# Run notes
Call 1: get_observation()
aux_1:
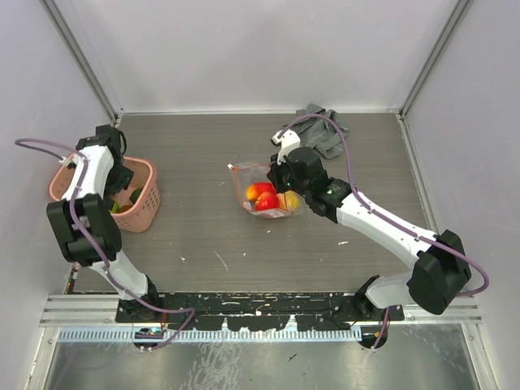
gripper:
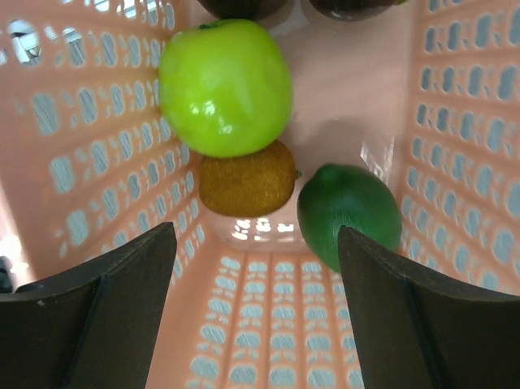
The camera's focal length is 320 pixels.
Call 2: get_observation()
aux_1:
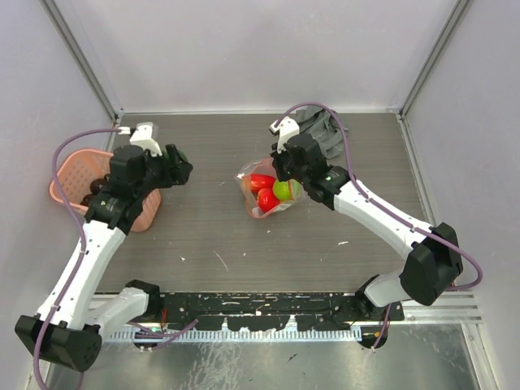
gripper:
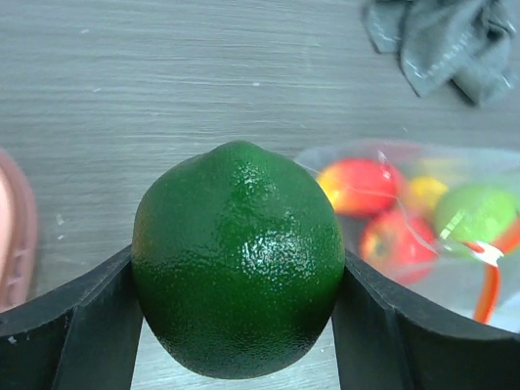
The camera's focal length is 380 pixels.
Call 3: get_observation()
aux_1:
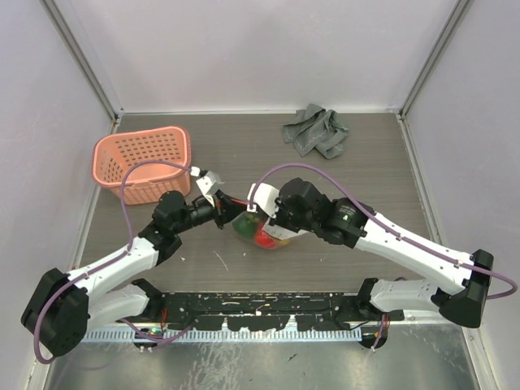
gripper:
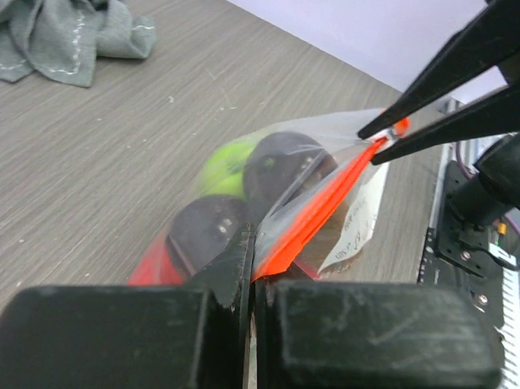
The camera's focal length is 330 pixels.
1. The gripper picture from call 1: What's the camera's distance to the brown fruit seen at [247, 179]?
0.206 m
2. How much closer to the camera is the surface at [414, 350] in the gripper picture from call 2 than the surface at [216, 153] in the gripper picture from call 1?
0.116 m
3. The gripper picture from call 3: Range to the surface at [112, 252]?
0.320 m
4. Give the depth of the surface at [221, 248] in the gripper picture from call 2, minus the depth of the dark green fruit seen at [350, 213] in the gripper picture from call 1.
-0.097 m
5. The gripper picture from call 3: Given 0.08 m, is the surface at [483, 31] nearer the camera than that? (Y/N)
N
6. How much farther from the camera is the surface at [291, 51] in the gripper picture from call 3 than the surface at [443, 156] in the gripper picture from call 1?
0.442 m
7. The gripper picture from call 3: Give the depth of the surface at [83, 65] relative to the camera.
0.438 m
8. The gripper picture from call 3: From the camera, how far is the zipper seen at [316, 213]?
0.125 m
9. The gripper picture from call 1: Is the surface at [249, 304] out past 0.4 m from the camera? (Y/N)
N
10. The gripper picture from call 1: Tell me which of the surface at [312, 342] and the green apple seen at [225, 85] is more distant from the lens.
the surface at [312, 342]
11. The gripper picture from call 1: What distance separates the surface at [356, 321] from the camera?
0.120 m
